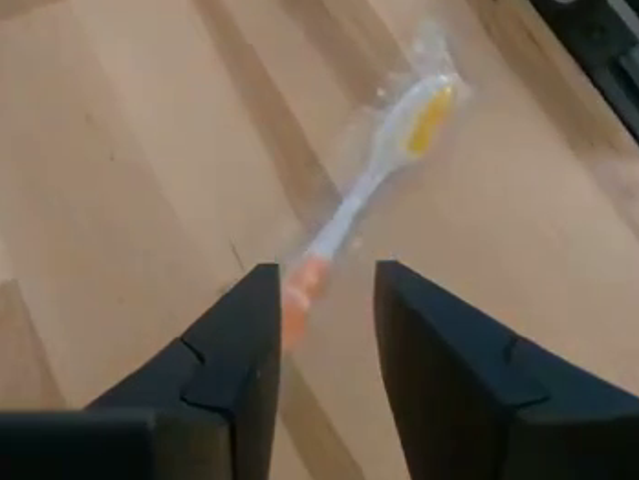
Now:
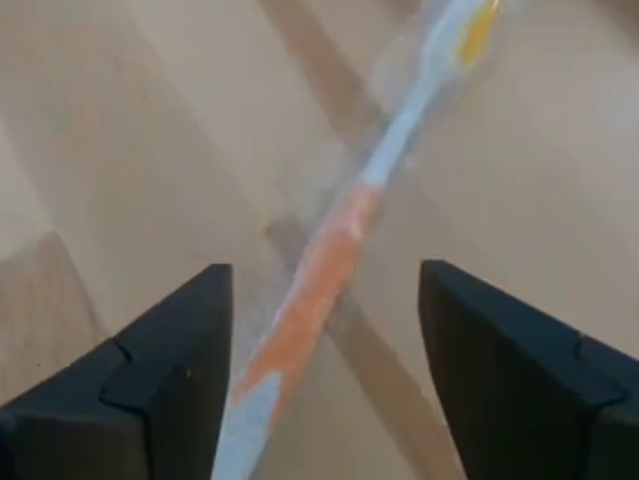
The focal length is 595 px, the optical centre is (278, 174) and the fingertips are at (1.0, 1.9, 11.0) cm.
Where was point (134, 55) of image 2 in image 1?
[106, 115]
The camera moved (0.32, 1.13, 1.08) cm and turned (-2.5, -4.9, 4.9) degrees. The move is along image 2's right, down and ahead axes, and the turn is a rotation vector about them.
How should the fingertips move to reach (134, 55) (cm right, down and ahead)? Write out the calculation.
Same point in image 1: (106, 115)
Lens distortion: small
Corrected for the turn = (106, 115) rotated by (2.5, 4.9, -4.9) degrees = (154, 103)
Parallax in y = 103 - 55 = 48 px
Pixels from centre = 103 - 174 = -71 px
Depth = (focal length × move down - pixels from centre × move ahead) / parallax = (595 × 1.13 - (-71) × 1.08) / 48 = (672.35 - (-76.68)) / 48 = 749.03 / 48 = 15.6 cm
Right of the camera = (x - centre x) × depth / focal length = (134 - 278) × 15.6 / 595 = -3.8 cm
Down from the camera = (y - centre y) × depth / focal length = (55 - 174) × 15.6 / 595 = -3.1 cm
From the fingertips = (right, down, depth) - fingertips = (-3.8, -3.1, 15.6) - (1.0, 1.9, 11.0) = (-4.8, -5.0, 4.6) cm
Between the fingers? no
